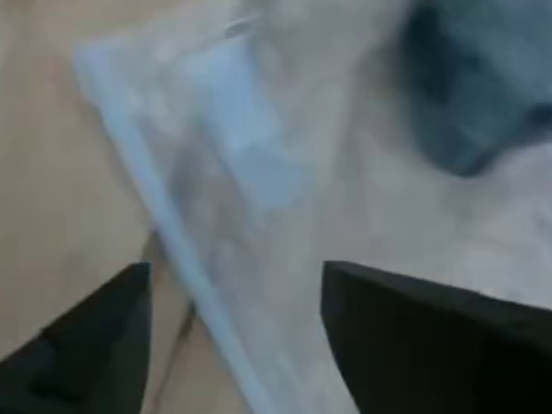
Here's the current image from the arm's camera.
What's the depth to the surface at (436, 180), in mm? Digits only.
183

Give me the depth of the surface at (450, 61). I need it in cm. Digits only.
16.9

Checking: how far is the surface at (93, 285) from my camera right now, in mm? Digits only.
120

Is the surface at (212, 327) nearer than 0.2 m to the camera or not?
yes

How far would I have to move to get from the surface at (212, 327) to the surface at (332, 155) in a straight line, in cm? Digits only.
5.8

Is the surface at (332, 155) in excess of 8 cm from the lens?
yes

